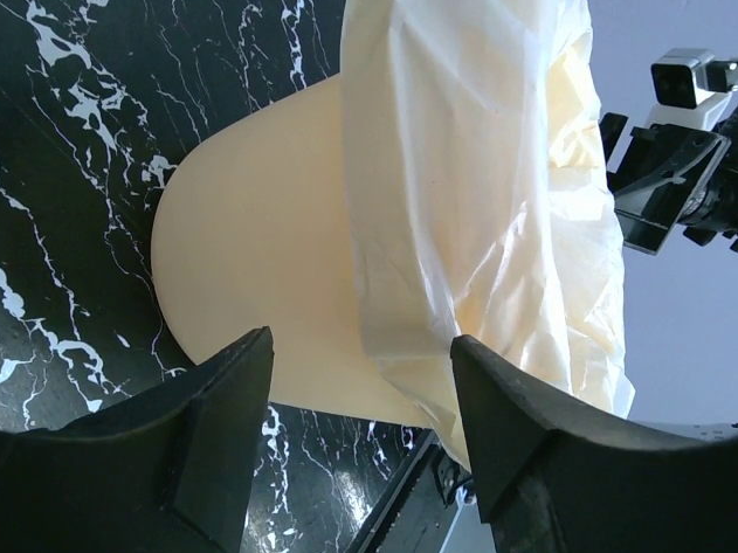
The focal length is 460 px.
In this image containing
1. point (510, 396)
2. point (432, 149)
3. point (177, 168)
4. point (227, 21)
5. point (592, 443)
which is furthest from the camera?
point (227, 21)

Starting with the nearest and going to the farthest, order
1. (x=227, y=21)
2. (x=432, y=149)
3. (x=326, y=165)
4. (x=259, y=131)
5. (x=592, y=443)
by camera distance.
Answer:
(x=592, y=443)
(x=432, y=149)
(x=326, y=165)
(x=259, y=131)
(x=227, y=21)

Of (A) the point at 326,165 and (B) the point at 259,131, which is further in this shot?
(B) the point at 259,131

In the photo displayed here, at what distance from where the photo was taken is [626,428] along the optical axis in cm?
7.3

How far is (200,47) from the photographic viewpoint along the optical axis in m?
0.343

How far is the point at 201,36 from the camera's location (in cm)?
34.5

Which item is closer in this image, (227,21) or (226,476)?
(226,476)

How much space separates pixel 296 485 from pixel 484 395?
1.102ft

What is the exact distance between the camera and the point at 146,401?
0.085 m

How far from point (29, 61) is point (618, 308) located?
387 mm

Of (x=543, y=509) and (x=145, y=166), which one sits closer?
(x=543, y=509)

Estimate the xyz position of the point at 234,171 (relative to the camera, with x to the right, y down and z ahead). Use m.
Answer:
(-0.070, -0.055, 0.238)

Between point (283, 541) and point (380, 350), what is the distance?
0.954ft

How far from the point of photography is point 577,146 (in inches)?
12.40

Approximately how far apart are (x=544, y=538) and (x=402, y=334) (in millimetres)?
94

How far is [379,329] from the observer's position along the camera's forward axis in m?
0.168

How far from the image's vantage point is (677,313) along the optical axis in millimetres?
768

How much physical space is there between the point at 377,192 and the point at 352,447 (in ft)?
1.219

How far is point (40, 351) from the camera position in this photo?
240 mm

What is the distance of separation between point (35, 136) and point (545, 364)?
280 mm

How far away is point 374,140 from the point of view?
152 millimetres

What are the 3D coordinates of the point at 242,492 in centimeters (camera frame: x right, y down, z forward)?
(-3.2, 5.5, 11.5)

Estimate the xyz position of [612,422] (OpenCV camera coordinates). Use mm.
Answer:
(42, 25, 77)
